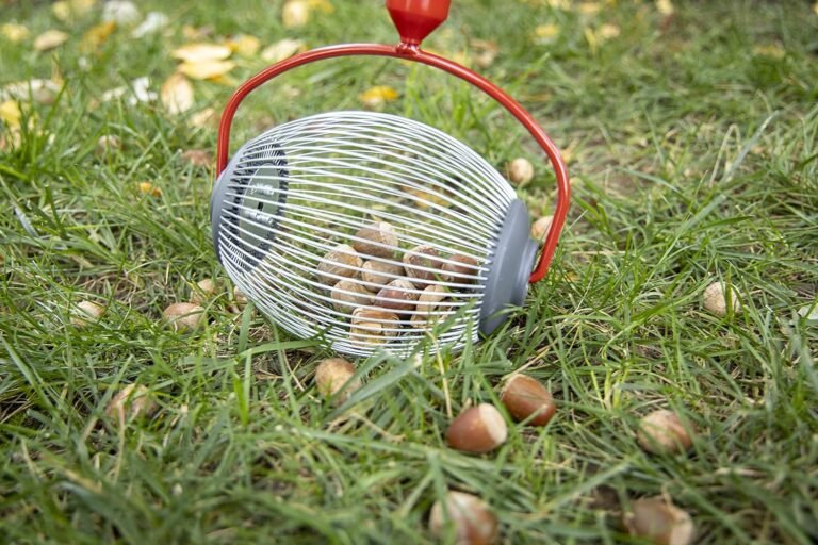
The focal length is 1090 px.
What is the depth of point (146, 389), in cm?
51.3
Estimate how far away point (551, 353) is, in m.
0.546
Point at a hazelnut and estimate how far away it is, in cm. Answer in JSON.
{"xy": [477, 430], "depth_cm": 47.3}
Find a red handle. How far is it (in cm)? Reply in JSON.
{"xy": [437, 64], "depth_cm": 49.6}
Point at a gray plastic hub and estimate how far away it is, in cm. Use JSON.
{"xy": [508, 268], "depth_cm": 49.4}
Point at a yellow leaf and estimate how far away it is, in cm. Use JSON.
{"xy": [201, 52], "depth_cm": 78.2}
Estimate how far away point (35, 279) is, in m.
0.581
